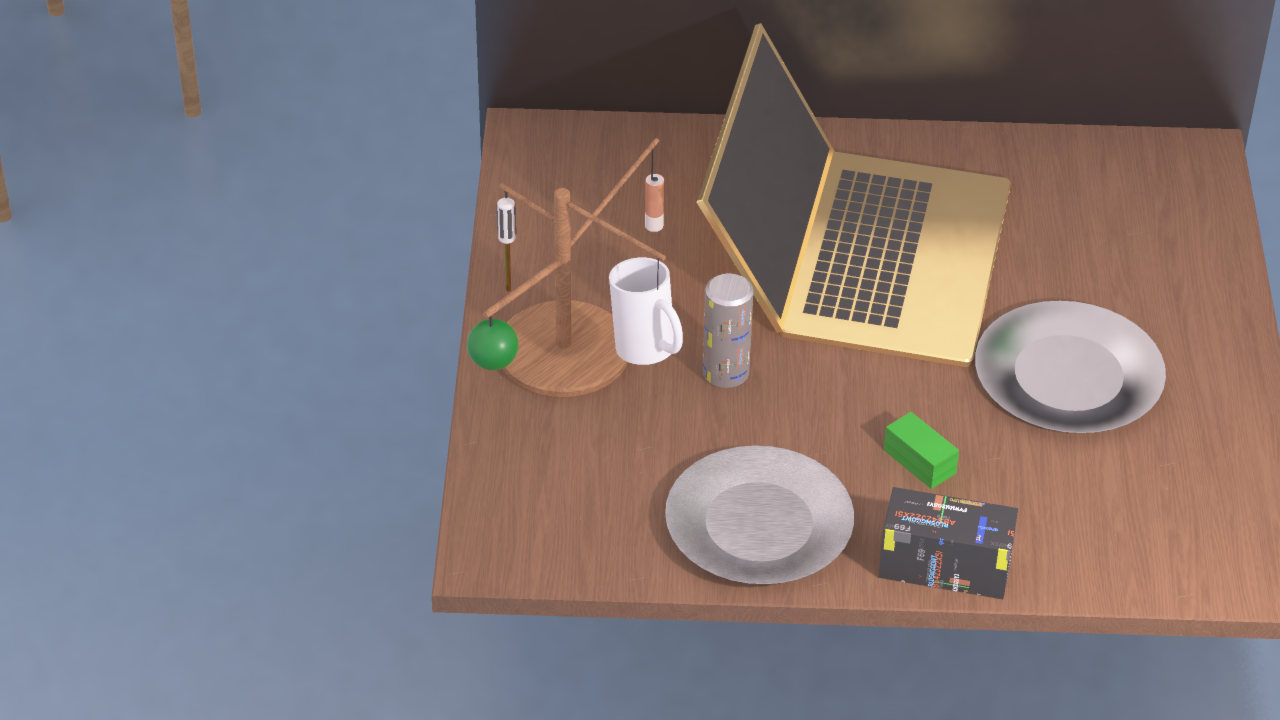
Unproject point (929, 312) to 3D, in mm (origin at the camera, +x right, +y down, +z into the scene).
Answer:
(335, -55, 3313)

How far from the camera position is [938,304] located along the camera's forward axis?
130.82 inches

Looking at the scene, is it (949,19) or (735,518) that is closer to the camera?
(735,518)

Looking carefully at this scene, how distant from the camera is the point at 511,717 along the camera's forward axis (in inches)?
150.50

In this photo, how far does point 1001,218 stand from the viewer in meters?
3.433

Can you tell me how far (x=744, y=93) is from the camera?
3332 mm

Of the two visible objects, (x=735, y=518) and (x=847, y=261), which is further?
(x=847, y=261)

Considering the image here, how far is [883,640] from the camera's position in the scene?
3926mm

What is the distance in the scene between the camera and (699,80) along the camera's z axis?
3554 mm

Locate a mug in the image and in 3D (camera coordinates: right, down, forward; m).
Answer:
(643, 312), at (0.004, -0.051, 3.096)

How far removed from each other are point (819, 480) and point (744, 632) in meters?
0.855

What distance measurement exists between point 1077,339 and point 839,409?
30.2cm

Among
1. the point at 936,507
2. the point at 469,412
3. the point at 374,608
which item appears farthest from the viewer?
the point at 374,608

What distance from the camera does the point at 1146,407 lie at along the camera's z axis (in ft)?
10.498

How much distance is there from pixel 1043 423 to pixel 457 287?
1.462 m

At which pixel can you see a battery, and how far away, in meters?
[654,203], 3.257 meters

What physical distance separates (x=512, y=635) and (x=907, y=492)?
104.5 cm

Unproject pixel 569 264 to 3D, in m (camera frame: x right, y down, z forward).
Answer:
(-0.078, -0.106, 3.176)

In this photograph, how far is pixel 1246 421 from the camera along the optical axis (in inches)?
126.24
